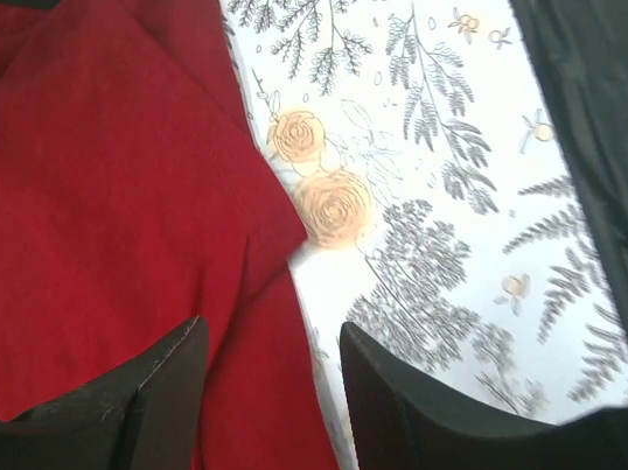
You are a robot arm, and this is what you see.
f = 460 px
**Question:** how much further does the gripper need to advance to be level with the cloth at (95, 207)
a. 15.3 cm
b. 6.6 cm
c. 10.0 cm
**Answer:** c

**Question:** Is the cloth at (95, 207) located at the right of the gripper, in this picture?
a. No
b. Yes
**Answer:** a

